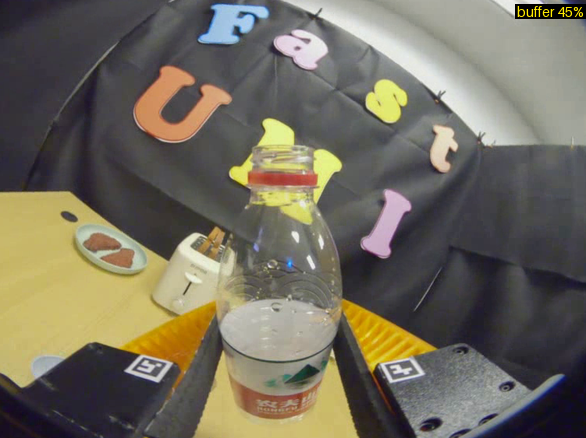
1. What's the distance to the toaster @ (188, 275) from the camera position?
46.1cm.
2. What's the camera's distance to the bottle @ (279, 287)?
9.9cm.
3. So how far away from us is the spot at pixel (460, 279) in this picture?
95.5cm.
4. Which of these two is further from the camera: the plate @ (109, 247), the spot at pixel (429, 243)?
The spot at pixel (429, 243).
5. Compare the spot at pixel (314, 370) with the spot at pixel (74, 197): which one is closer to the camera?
The spot at pixel (314, 370).
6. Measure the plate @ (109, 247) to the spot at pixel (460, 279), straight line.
132.0cm.
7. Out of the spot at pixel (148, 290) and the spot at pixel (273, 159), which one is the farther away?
The spot at pixel (148, 290).
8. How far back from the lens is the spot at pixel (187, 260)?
46.8cm.
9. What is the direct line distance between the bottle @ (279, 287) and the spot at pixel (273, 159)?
5.9cm.
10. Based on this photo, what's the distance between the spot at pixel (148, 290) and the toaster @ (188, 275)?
13.9cm.
